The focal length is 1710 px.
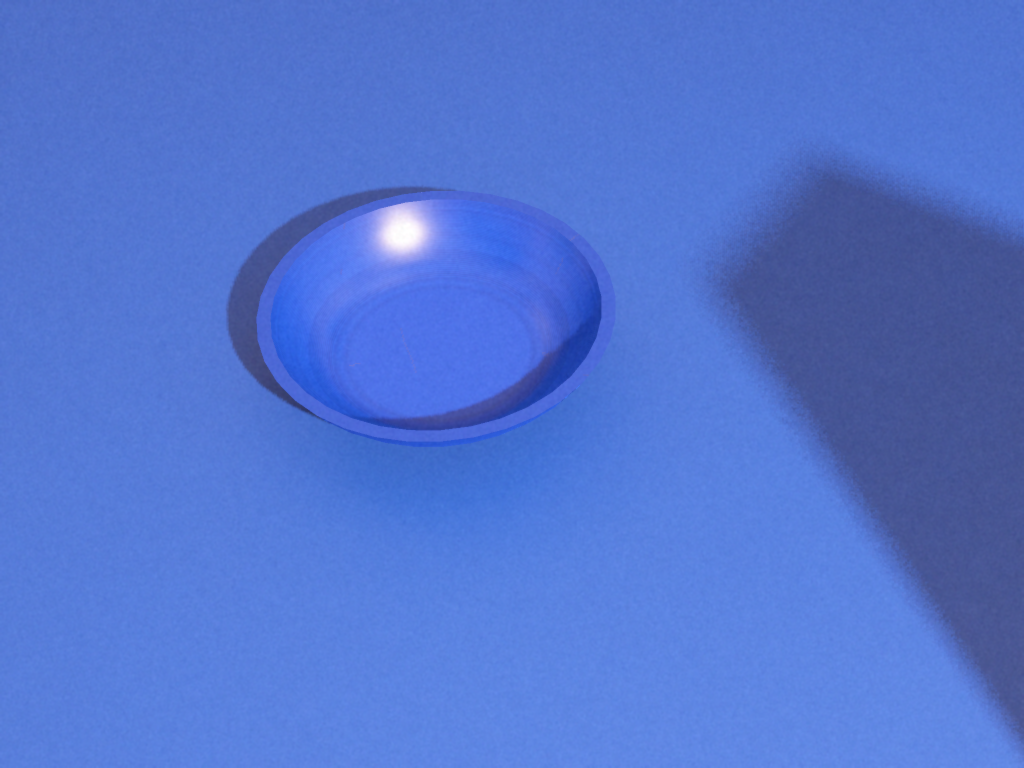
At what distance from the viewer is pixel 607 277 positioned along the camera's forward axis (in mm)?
372

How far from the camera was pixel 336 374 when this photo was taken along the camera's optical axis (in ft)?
1.224

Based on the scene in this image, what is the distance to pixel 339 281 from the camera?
38.7 cm

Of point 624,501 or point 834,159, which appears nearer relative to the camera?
point 624,501

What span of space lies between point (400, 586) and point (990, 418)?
13.0 cm

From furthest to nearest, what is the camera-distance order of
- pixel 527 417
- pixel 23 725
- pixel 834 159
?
pixel 834 159
pixel 527 417
pixel 23 725

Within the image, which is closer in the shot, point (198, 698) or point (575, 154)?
point (198, 698)

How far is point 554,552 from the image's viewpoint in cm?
34.3

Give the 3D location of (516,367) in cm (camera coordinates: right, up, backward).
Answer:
(0.1, 0.4, -37.3)

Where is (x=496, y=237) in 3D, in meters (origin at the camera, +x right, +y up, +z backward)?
(-0.004, 0.033, -0.391)

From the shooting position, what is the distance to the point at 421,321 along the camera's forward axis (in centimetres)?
38.4

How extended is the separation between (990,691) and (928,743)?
0.017 metres

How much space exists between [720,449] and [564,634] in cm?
5.7

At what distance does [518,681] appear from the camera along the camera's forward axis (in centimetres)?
32.2

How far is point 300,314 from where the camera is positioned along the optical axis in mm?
377

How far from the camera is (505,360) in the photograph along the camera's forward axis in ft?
1.229

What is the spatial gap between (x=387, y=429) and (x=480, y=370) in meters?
0.037

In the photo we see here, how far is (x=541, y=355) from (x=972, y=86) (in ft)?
0.489

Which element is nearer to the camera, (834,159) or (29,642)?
(29,642)

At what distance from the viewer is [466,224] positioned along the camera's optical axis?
39.3cm

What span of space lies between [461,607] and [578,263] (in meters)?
0.086

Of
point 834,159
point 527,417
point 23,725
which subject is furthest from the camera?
point 834,159

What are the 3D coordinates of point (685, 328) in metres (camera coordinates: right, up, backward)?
(0.039, 0.012, -0.385)
